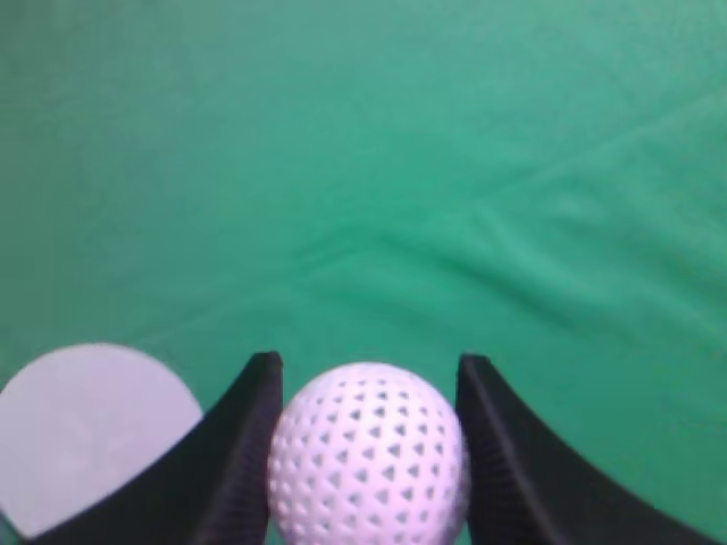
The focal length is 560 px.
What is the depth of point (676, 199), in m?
0.248
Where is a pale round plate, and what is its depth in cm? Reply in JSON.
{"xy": [78, 437], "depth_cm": 29.7}
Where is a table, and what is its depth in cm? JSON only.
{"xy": [399, 172], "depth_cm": 27.0}
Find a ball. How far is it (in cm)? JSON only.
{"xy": [366, 460], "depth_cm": 9.1}
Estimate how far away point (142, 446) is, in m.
0.293
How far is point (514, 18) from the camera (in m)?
0.259
